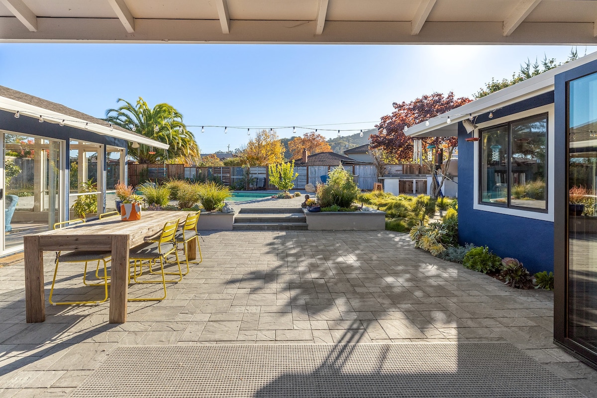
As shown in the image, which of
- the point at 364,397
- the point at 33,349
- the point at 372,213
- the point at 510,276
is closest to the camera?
the point at 364,397

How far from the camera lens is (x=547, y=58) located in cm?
1227

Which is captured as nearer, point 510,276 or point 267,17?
point 267,17

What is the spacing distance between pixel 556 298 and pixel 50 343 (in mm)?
3997

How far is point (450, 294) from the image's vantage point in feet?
11.7

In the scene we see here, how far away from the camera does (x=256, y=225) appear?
830cm

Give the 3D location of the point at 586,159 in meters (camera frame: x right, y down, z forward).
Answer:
(2.07, -0.28, 2.22)

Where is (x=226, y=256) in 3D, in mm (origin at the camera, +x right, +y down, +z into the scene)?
(-1256, 997, 5371)

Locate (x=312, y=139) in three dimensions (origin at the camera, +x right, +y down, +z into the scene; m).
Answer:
(1.82, -7.69, 39.72)

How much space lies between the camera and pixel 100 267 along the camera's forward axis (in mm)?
4660

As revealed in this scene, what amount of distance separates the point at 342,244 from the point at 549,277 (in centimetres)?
342

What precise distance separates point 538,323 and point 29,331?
4.48m

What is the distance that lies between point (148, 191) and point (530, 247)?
881 cm

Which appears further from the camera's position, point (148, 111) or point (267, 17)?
point (148, 111)

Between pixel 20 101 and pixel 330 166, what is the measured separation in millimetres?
16373

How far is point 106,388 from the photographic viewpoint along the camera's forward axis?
6.19ft

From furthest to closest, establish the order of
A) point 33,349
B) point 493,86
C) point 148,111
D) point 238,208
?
point 148,111, point 493,86, point 238,208, point 33,349

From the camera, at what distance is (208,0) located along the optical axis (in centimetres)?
191

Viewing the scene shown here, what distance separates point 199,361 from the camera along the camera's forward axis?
7.16 ft

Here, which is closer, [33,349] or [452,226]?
[33,349]

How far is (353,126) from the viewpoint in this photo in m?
25.0

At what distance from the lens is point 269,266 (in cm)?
475

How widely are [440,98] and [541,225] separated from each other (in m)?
9.34
